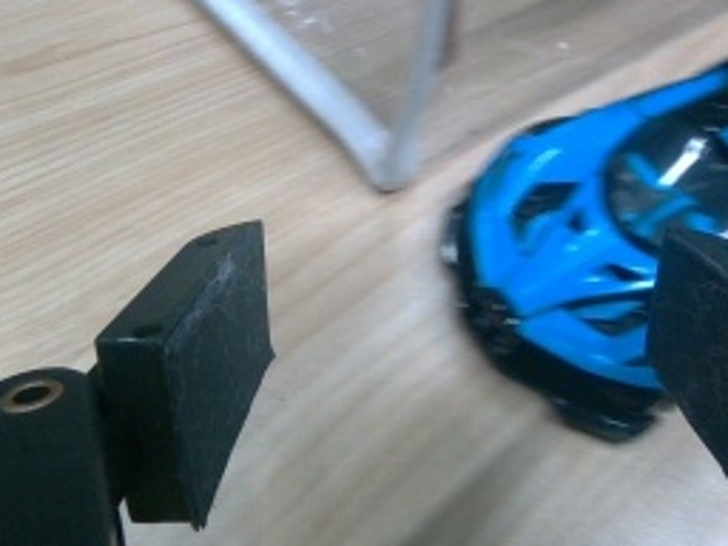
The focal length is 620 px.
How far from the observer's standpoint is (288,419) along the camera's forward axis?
0.419ft

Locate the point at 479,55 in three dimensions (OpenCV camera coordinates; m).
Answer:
(0.037, -0.069, 0.192)

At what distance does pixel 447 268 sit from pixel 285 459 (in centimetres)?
5.7

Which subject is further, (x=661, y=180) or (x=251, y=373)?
(x=661, y=180)

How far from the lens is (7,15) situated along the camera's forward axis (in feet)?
0.625

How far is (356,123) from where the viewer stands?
0.165 m

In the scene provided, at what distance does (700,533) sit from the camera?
0.387 ft

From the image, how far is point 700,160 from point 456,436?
0.088m

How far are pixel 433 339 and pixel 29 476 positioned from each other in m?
0.093

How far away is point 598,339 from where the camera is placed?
128 millimetres

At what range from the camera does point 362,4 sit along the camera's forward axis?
0.203 m

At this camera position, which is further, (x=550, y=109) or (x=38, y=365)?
(x=550, y=109)

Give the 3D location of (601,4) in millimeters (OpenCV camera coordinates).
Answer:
(85, -96, 211)

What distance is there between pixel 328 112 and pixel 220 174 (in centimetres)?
3.4

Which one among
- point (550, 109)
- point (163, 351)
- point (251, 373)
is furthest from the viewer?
point (550, 109)

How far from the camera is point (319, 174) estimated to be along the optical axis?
0.162 metres

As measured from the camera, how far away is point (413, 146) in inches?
6.01

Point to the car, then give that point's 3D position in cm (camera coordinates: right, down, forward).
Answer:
[698,166], at (8.0, -2.5, 14.2)
